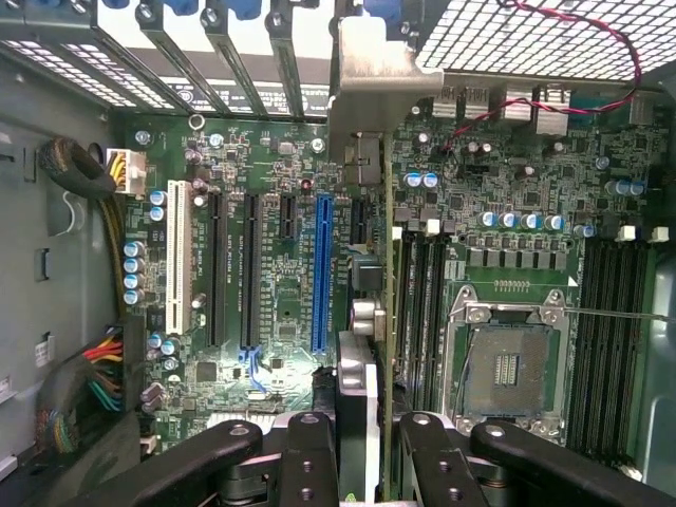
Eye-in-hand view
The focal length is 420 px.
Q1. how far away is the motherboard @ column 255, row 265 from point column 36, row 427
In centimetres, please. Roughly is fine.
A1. approx. 13 centimetres

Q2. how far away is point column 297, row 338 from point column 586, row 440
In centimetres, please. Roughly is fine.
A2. approx. 19 centimetres

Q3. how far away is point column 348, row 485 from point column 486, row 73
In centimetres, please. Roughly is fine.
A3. approx. 19 centimetres

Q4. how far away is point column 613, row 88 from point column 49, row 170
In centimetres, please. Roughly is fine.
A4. approx. 27 centimetres

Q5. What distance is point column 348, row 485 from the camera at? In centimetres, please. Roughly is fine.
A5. approx. 12 centimetres

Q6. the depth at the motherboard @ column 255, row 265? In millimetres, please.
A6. approx. 242 millimetres

